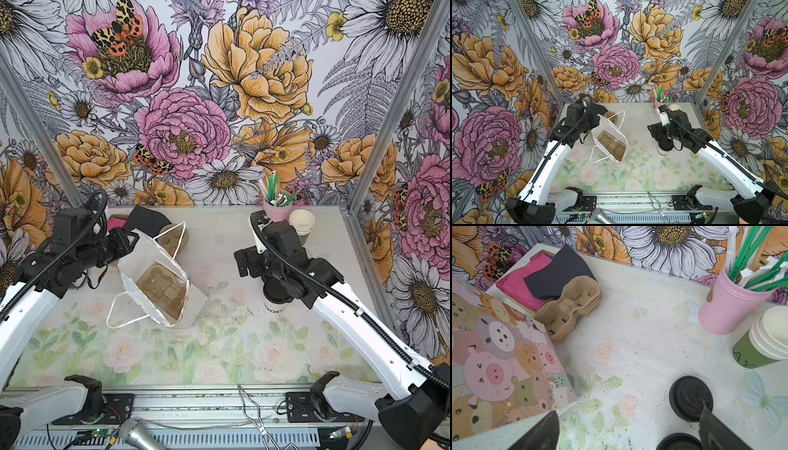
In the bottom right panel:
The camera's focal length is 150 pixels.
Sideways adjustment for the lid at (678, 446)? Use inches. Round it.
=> 3 to the right
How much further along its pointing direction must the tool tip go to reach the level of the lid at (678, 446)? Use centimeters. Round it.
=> 6
